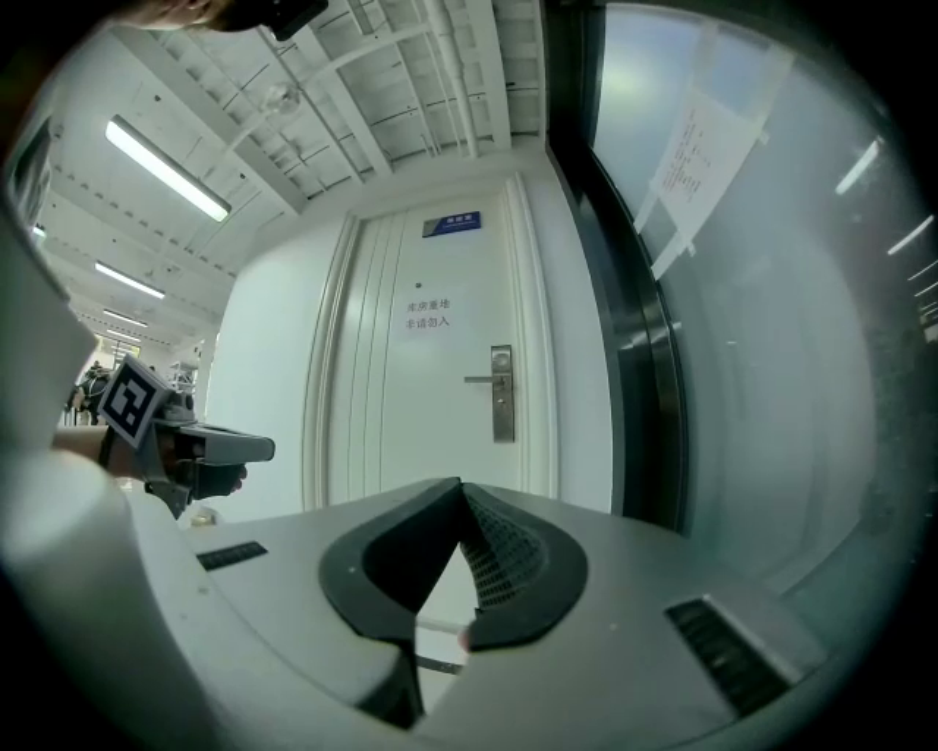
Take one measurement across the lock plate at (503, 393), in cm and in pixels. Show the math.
Actual size ≈ 33.6 cm
Opposite edges: (501, 346), (504, 442)
Size in pixels = √((504 − 501)² + (442 − 346)²) = 96 px
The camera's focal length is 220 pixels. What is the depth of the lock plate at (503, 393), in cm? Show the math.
Distance = focal length × actual size / size in pixels = 220 × 33.6 / 96 = 77.0 cm
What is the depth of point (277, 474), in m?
0.846
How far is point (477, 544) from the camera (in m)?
0.085
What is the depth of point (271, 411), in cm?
92.5
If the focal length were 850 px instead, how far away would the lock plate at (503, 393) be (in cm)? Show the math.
Distance = focal length × actual size / size in pixels = 850 × 33.6 / 96 = 297.5 cm
